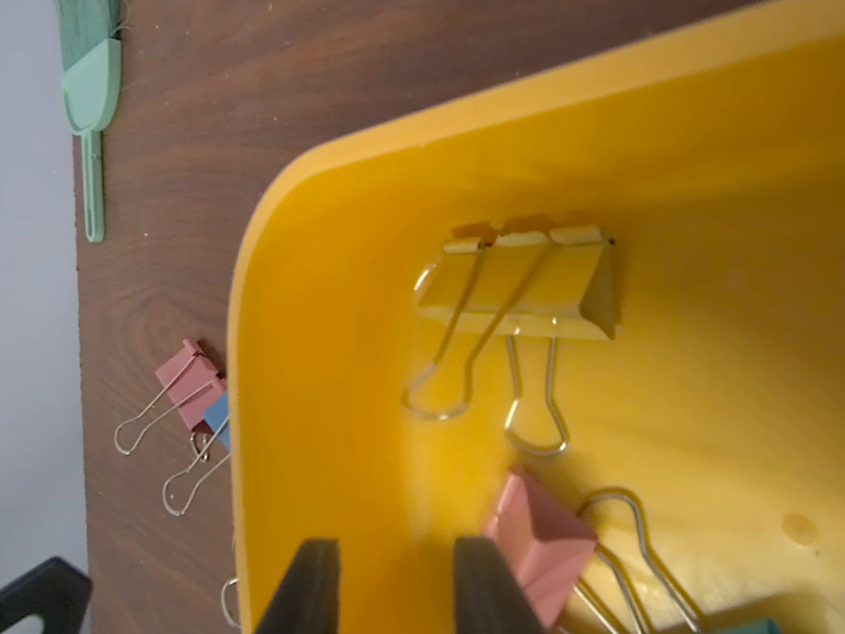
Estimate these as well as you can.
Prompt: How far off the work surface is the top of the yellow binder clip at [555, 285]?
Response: 2.4 centimeters.

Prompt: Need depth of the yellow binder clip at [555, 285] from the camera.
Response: 13.5 centimeters.

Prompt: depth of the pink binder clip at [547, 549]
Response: 13.7 centimeters.

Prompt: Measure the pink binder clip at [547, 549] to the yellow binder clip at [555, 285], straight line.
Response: 6.1 centimeters.

